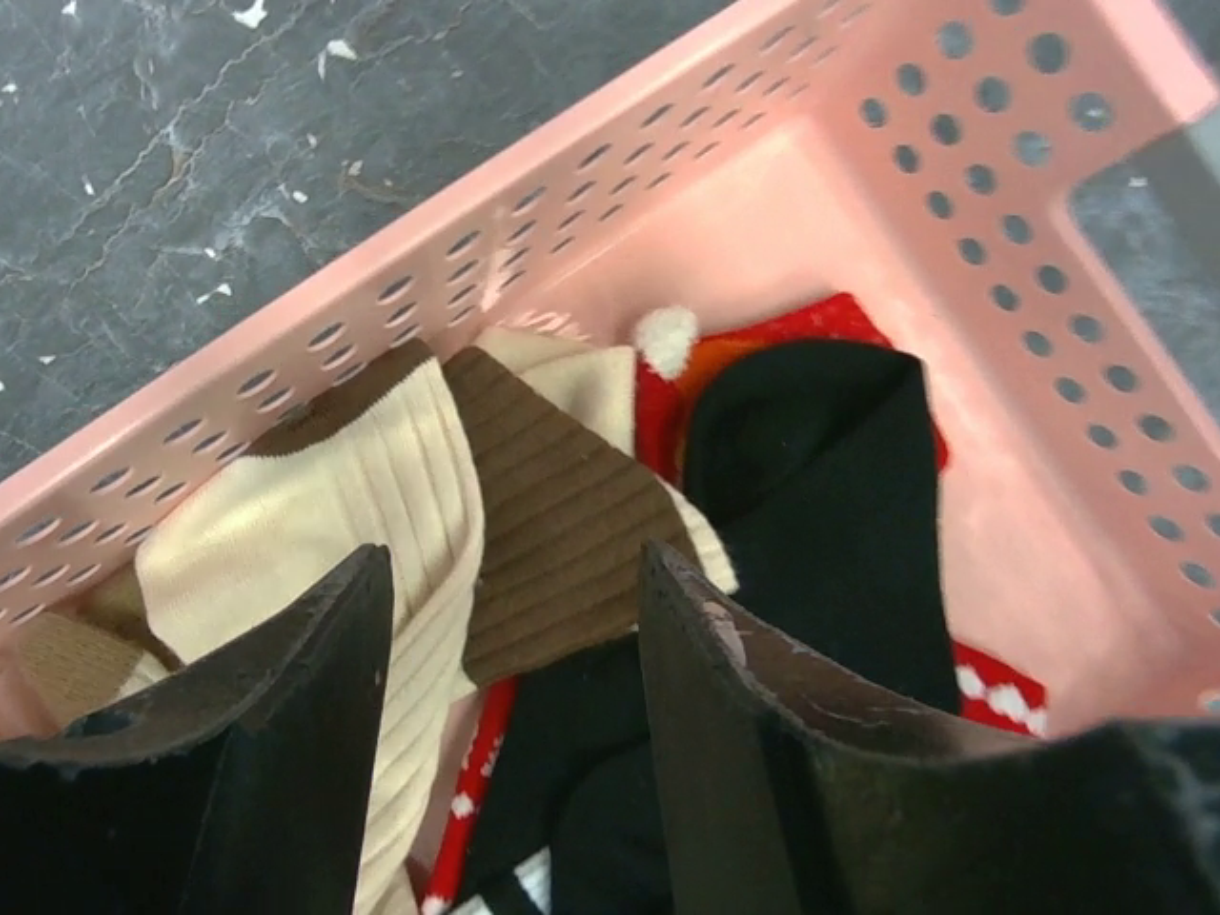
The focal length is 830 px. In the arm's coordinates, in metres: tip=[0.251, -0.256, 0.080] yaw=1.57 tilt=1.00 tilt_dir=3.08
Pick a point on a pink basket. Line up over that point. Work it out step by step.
Pink basket: at (851, 142)
Going straight down, the gripper lands at: (497, 561)
Error right in the picture ≈ 0.096 m
Error up in the picture ≈ 0.111 m
Picture right, in the arm's axes = (cos(yaw), sin(yaw)) = (cos(1.57), sin(1.57)) = (0.001, 1.000)
Picture up, in the arm's axes = (-sin(yaw), cos(yaw)) = (-1.000, 0.001)
Move = error right × picture right + error up × picture up = 0.096 × (0.001, 1.000) + 0.111 × (-1.000, 0.001) = (-0.111, 0.096) m
Target = tip + move = (0.251, -0.256) + (-0.111, 0.096) = (0.140, -0.160) m
Length of the move = √((-0.111)² + 0.096²) = 0.147 m
Already lined up (within 0.02 m)? 0.147 ≥ 0.02, so no
